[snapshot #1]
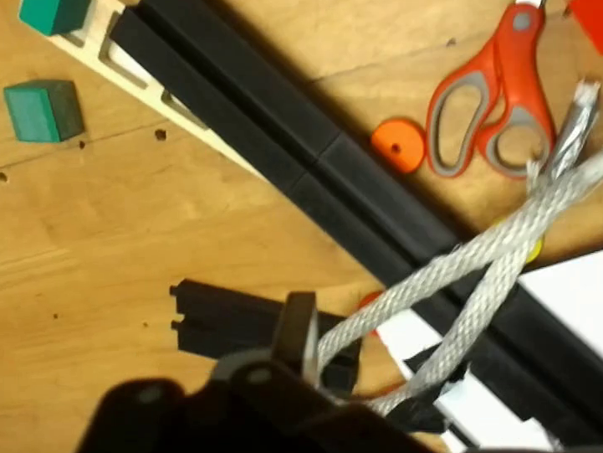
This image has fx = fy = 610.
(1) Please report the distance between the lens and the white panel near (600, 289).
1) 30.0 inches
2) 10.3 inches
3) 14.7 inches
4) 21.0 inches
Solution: 3)
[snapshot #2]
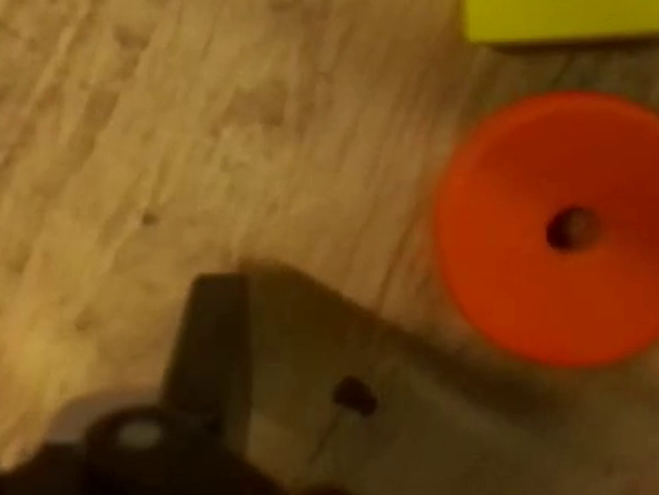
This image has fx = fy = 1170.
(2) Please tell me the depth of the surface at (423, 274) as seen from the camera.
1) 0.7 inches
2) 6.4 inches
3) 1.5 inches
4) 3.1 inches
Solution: 2)
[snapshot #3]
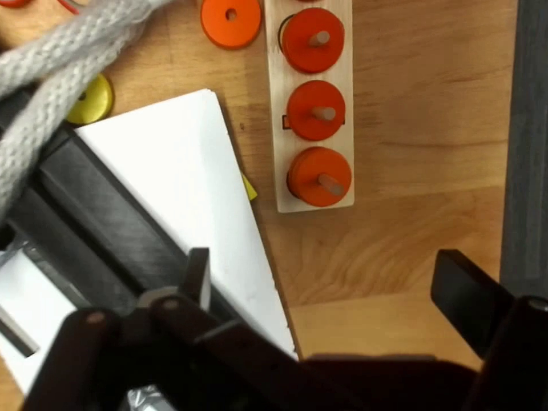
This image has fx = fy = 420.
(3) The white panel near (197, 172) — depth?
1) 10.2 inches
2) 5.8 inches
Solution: 1)
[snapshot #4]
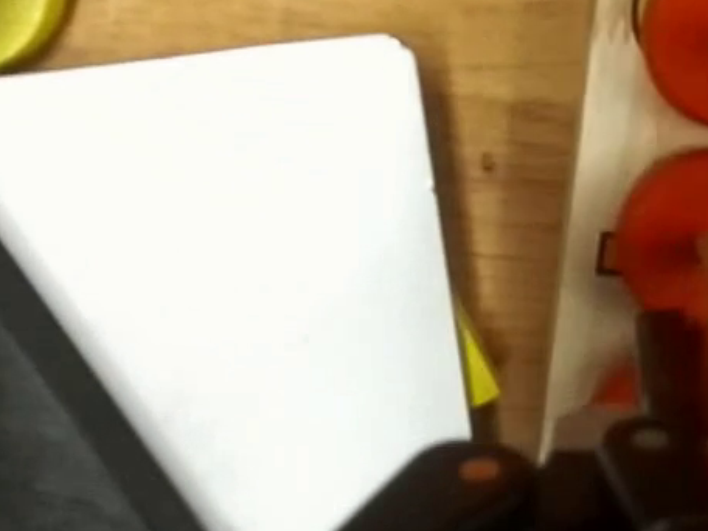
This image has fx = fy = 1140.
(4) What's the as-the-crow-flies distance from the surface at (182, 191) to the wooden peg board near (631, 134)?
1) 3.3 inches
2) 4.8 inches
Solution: 1)
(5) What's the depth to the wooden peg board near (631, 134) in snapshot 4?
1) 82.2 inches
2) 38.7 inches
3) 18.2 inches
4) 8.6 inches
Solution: 4)
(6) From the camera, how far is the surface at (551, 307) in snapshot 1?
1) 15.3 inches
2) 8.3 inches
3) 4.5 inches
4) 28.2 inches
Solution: 1)
